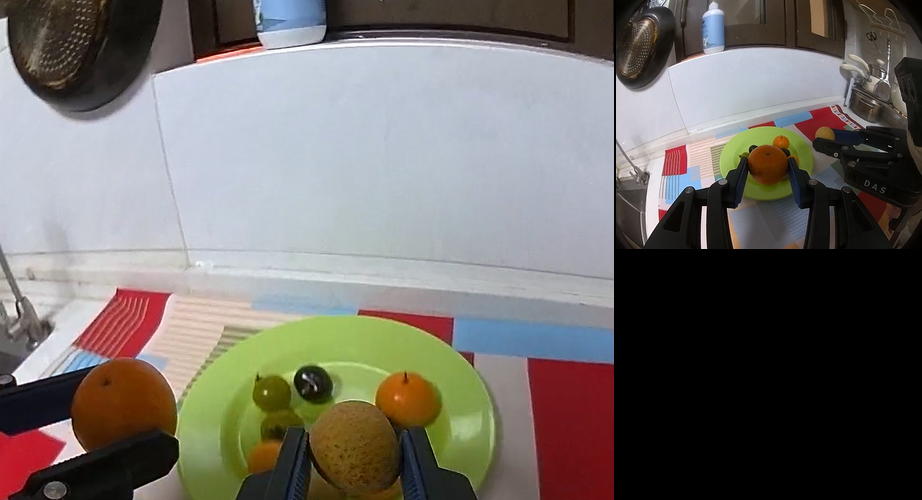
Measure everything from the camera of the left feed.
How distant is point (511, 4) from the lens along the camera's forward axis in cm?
29.2

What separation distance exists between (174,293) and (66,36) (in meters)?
0.297

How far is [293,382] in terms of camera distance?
31.3 cm

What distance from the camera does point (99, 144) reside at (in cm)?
40.8

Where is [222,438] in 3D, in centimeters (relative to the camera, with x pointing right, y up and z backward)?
(-6.1, -12.7, -26.3)

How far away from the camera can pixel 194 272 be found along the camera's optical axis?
1.402 feet

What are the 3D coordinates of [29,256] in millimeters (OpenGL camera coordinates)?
(-422, 10, -534)

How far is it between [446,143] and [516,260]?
118mm

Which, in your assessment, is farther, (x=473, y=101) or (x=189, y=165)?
(x=189, y=165)

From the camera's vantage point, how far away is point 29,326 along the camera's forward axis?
17.38 inches

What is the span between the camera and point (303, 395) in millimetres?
286

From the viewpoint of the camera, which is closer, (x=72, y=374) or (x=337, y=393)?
(x=72, y=374)

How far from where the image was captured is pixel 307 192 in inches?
14.33

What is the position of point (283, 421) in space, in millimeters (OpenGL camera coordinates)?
(-18, -113, -263)

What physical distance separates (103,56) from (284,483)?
1.239 ft

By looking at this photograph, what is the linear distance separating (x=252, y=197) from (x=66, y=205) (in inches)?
10.54

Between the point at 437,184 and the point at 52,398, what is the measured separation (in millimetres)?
299

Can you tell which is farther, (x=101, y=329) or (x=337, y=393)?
(x=101, y=329)

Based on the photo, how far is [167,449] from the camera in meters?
0.122

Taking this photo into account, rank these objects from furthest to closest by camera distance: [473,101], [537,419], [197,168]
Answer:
[197,168] → [473,101] → [537,419]

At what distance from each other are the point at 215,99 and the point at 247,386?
9.60 inches

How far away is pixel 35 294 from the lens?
0.529 m

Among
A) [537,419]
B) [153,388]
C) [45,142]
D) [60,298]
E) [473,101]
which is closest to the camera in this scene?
[153,388]
